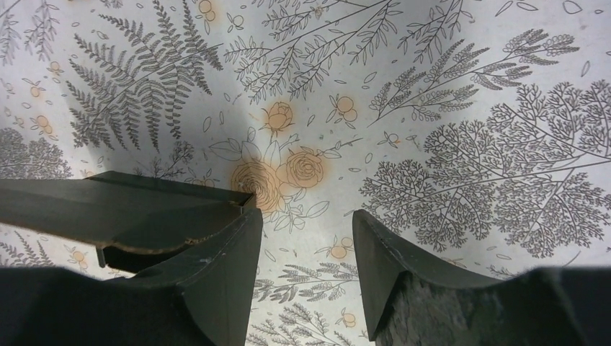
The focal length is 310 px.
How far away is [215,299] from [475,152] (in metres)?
0.170

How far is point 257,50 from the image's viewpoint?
0.651 ft

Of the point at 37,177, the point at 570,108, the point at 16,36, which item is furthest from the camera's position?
the point at 37,177

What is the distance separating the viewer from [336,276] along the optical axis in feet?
0.781

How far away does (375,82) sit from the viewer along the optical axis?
0.187 metres

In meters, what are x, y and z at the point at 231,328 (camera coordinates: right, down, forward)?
(-0.023, 0.046, 0.093)

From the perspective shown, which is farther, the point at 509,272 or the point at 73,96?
the point at 73,96

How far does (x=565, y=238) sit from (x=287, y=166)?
0.592 ft

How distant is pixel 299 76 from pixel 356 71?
0.118 ft

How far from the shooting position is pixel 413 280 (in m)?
0.066

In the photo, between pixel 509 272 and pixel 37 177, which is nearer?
pixel 509 272

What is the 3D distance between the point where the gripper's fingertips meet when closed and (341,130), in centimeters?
7.5

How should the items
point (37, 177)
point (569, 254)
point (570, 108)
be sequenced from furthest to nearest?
point (37, 177), point (569, 254), point (570, 108)

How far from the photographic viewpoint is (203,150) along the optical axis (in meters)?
0.231

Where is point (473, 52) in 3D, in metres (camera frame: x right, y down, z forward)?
(0.091, -0.068, 0.170)

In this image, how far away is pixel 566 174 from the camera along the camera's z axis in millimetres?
178

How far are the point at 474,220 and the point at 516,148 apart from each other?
0.051 meters

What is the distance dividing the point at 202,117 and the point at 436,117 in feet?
0.517

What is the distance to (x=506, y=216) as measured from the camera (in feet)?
0.634

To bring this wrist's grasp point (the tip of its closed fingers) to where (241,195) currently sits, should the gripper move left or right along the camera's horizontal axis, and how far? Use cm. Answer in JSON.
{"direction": "left", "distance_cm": 4.8}

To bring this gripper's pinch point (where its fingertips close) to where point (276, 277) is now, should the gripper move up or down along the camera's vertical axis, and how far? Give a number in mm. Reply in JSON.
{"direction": "down", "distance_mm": 63}

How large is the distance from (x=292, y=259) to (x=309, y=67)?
14.2 cm

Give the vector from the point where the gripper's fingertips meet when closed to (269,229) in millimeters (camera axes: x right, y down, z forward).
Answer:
(-29, 22, 90)

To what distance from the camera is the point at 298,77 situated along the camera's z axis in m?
0.197

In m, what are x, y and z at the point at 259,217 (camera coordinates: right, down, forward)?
(-0.023, 0.019, 0.145)

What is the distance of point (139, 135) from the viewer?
241mm
